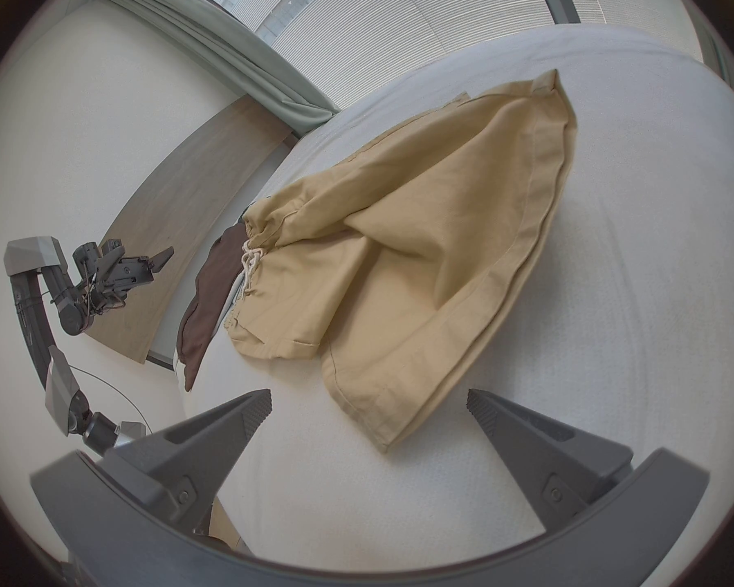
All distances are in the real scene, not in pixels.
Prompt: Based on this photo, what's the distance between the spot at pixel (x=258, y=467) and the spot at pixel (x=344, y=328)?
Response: approximately 0.157 m

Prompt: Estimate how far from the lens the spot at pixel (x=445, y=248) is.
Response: approximately 0.118 m

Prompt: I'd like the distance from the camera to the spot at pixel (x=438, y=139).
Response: approximately 0.119 m

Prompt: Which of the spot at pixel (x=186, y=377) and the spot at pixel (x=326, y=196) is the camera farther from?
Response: the spot at pixel (x=186, y=377)

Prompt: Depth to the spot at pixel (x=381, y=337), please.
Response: approximately 0.137 m

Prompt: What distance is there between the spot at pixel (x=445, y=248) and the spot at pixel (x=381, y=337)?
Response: approximately 0.068 m

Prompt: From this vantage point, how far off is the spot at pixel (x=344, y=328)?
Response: approximately 0.161 m

